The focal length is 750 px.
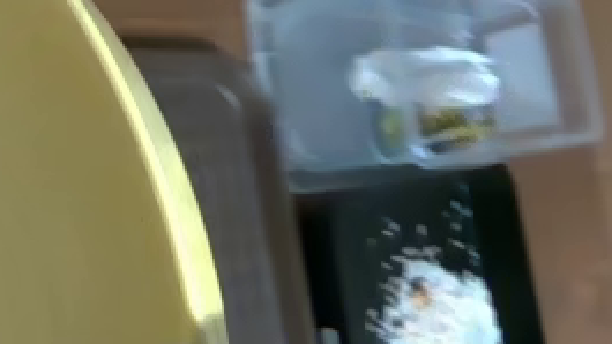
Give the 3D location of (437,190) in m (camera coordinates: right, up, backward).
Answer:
(0.106, -0.014, -0.639)

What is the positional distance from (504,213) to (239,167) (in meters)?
0.301

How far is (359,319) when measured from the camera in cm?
53.0

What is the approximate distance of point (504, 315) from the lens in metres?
0.677

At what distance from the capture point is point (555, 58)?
67.7 cm

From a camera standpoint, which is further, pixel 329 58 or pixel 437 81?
pixel 437 81

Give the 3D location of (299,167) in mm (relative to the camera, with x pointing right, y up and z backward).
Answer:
(-6, 4, -496)

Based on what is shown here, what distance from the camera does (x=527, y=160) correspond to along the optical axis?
0.803m

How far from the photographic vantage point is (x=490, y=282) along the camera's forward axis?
2.235 ft

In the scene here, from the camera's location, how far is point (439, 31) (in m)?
0.655

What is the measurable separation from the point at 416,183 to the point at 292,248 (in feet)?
0.607

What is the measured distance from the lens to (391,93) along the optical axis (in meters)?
0.573

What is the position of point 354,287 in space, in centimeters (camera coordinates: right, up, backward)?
(3.1, -7.8, -52.9)

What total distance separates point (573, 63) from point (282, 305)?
0.364 m

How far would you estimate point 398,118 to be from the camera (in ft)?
1.898

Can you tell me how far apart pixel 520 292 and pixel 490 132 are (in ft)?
0.451

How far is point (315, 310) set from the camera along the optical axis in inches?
18.72

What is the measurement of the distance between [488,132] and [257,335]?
319 mm

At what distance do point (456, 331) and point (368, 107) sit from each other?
0.646 feet
